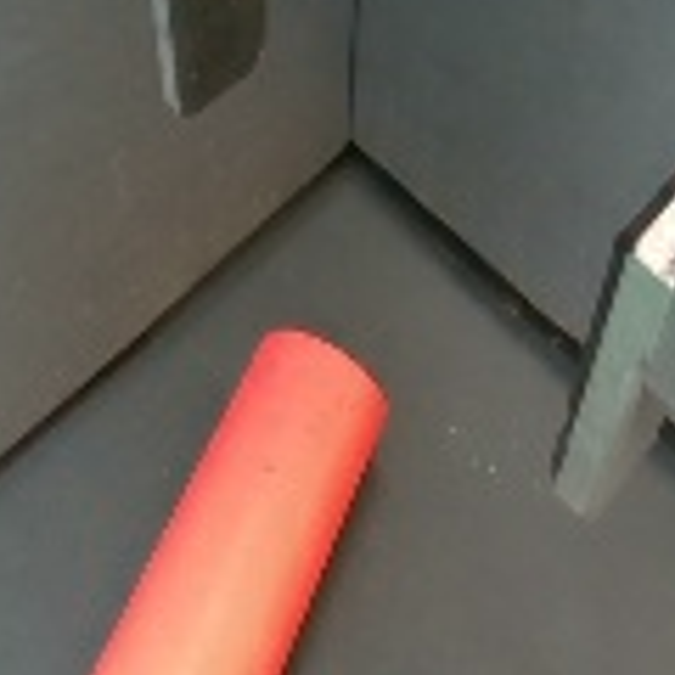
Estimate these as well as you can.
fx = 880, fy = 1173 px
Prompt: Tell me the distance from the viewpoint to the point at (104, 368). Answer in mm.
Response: 361 millimetres

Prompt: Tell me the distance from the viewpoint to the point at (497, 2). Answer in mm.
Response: 383 millimetres

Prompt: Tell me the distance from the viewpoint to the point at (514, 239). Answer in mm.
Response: 373 millimetres

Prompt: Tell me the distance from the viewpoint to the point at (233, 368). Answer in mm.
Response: 361 millimetres

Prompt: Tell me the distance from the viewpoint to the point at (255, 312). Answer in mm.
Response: 376 millimetres

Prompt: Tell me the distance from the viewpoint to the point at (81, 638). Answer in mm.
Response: 303 millimetres

